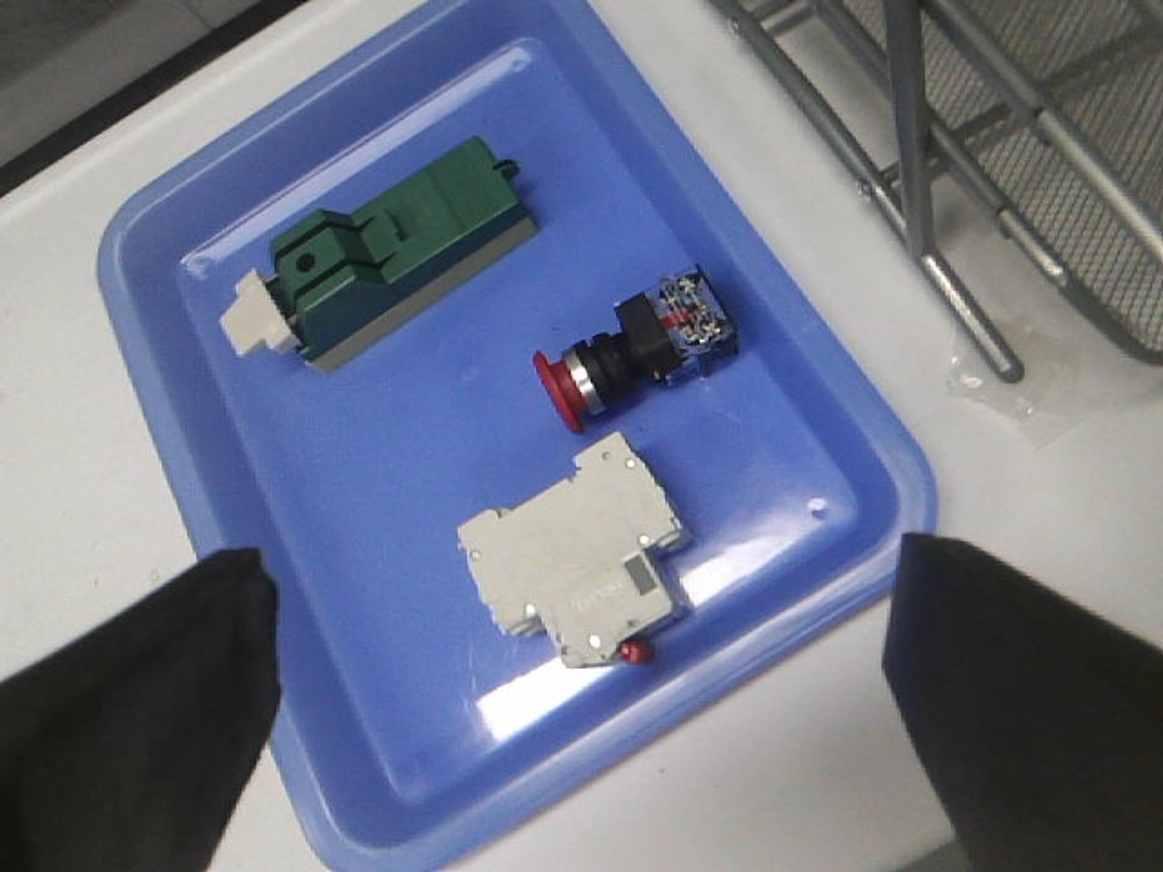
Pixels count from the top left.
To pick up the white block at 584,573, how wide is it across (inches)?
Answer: Somewhere near 2.9 in.
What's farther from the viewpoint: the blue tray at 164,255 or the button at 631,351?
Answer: The blue tray is the farther one.
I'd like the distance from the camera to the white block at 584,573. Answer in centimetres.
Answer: 31.1 cm from the camera.
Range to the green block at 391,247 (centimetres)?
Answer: Close to 37.1 cm.
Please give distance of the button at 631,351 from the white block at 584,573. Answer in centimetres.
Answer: The distance is about 8.6 cm.
